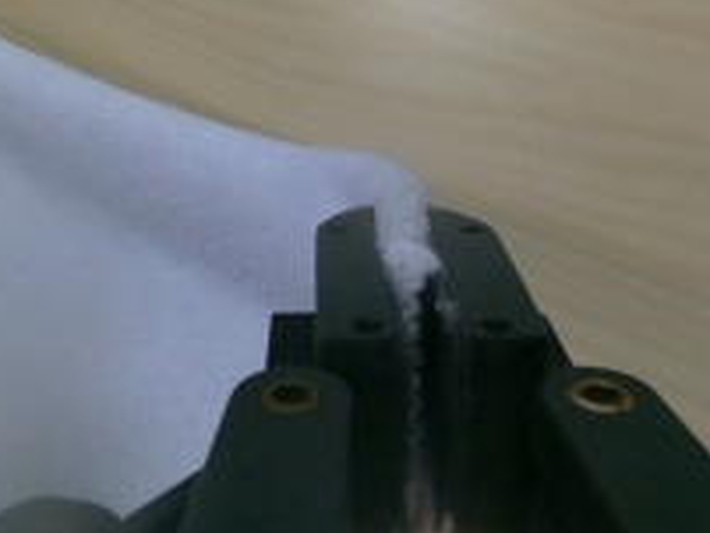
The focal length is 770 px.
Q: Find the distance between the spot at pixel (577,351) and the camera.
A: About 18.9 centimeters.
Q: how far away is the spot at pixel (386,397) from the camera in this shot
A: Its depth is about 8.0 centimeters.
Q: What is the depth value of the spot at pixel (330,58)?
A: Depth: 27.1 centimeters.
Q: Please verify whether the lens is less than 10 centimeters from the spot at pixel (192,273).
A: no
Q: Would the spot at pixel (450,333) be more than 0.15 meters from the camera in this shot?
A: no
